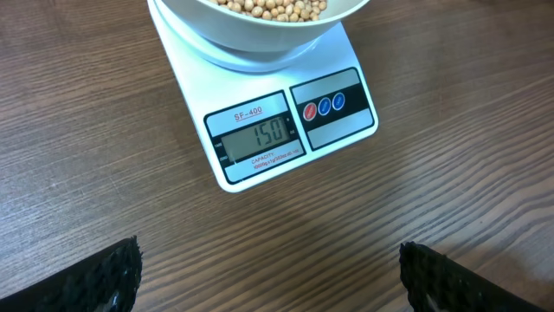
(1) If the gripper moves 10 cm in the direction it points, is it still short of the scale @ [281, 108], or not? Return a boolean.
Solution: True
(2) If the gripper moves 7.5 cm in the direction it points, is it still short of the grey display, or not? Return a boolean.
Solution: True
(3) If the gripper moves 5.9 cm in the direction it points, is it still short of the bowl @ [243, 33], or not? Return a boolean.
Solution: True
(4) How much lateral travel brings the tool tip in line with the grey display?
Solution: Left by 1.1 cm.
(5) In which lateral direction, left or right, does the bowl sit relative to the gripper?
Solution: Left.
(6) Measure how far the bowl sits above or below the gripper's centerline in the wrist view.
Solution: Up by 6.5 cm.
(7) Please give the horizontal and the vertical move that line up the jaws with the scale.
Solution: Right by 0.3 cm and up by 0.8 cm.
